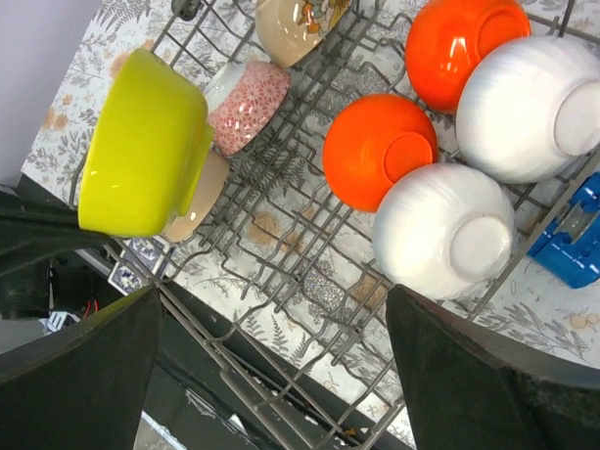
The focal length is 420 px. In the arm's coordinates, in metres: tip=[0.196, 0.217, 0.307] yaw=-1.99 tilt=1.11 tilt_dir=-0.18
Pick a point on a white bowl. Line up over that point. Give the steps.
White bowl: at (442, 230)
Spot straight below the gripper: (407, 308)
Gap right in the image ≈ 0.045 m
Gap up in the image ≈ 0.055 m
Image right, in the arm's axes = (cos(yaw), sin(yaw)) = (cos(-1.99), sin(-1.99)) = (-0.407, -0.913)
Image up, in the arm's axes = (-sin(yaw), cos(yaw)) = (0.913, -0.407)
Move = gap right · image right + gap up · image up = 0.045 · (-0.407, -0.913) + 0.055 · (0.913, -0.407) = (0.032, -0.063) m
New position = tip + move = (0.196, 0.217) + (0.032, -0.063) = (0.228, 0.154) m
Length of the move = √(0.032² + (-0.063)²) = 0.071 m
Lined up before the move (within 0.02 m)? 0.071 ≥ 0.02, so no
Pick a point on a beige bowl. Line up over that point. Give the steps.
Beige bowl: at (203, 204)
Spot straight below the gripper: (407, 308)
Gap right in the image ≈ -0.187 m
Gap up in the image ≈ 0.107 m
Image right, in the arm's axes = (cos(yaw), sin(yaw)) = (cos(-1.99), sin(-1.99)) = (-0.407, -0.913)
Image up, in the arm's axes = (-sin(yaw), cos(yaw)) = (0.913, -0.407)
Move = gap right · image right + gap up · image up = -0.187 · (-0.407, -0.913) + 0.107 · (0.913, -0.407) = (0.174, 0.127) m
New position = tip + move = (0.196, 0.217) + (0.174, 0.127) = (0.370, 0.344) m
Length of the move = √(0.174² + 0.127²) = 0.215 m
Lined up before the move (within 0.02 m)? 0.215 ≥ 0.02, so no
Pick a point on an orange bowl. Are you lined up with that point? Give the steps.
Orange bowl: at (382, 142)
Spot straight below the gripper: (407, 308)
Gap right in the image ≈ 0.002 m
Gap up in the image ≈ 0.136 m
Image right, in the arm's axes = (cos(yaw), sin(yaw)) = (cos(-1.99), sin(-1.99)) = (-0.407, -0.913)
Image up, in the arm's axes = (-sin(yaw), cos(yaw)) = (0.913, -0.407)
Move = gap right · image right + gap up · image up = 0.002 · (-0.407, -0.913) + 0.136 · (0.913, -0.407) = (0.123, -0.057) m
New position = tip + move = (0.196, 0.217) + (0.123, -0.057) = (0.319, 0.160) m
Length of the move = √(0.123² + (-0.057)²) = 0.136 m
Lined up (within 0.02 m)? 0.136 ≥ 0.02, so no
